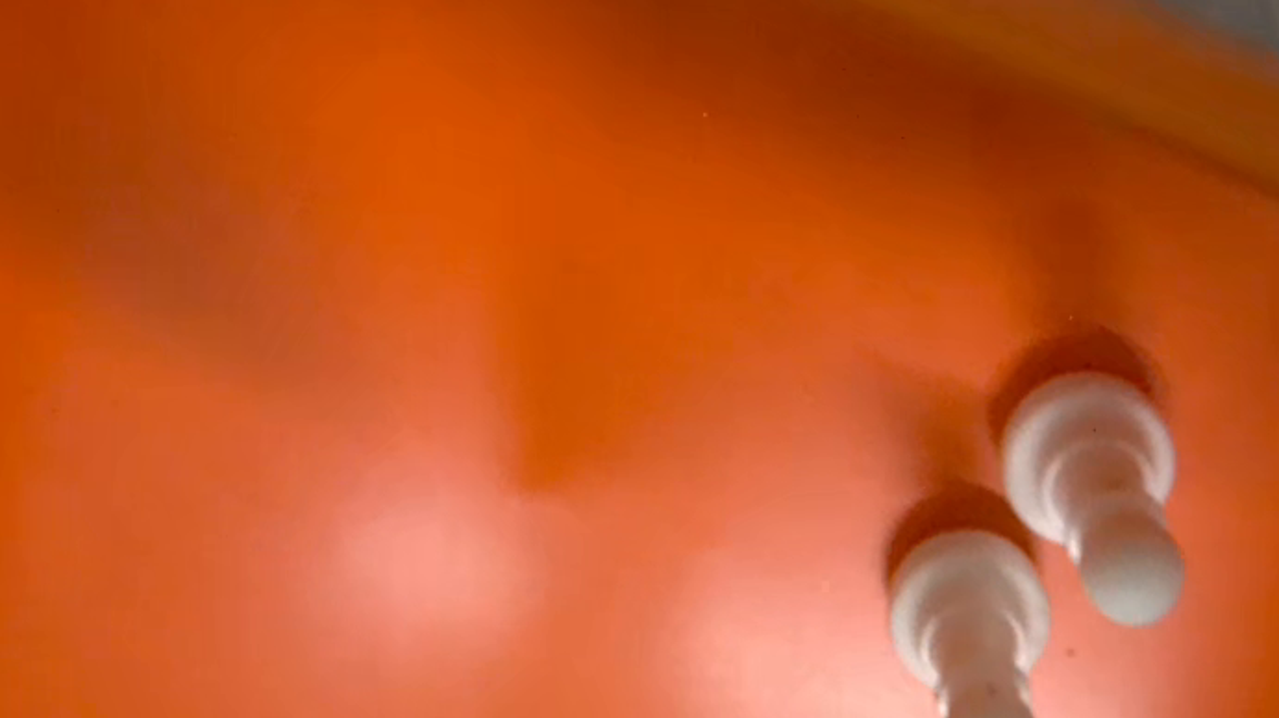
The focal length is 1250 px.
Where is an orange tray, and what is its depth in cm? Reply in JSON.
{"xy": [34, 280], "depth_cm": 12.1}
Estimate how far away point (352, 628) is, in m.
0.131
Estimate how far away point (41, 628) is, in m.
0.133
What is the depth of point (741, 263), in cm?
11.7
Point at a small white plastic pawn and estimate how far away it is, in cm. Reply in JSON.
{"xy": [1081, 441], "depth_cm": 11.3}
